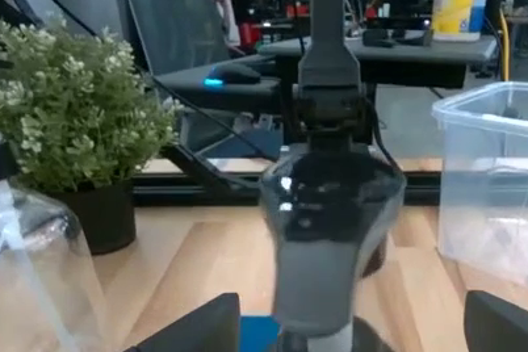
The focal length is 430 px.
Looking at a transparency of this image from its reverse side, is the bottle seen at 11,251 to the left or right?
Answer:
Right.
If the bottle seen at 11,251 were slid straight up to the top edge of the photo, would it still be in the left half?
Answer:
Yes.
